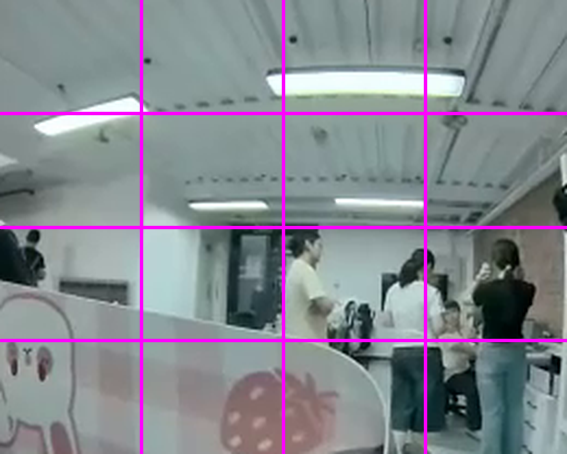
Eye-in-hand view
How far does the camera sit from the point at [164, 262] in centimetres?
503
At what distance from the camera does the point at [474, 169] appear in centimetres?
356
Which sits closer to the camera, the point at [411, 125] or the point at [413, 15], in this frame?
point at [413, 15]
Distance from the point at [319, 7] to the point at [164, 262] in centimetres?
408
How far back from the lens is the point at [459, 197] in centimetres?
409
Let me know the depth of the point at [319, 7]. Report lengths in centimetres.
188
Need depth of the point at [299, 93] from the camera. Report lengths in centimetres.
214
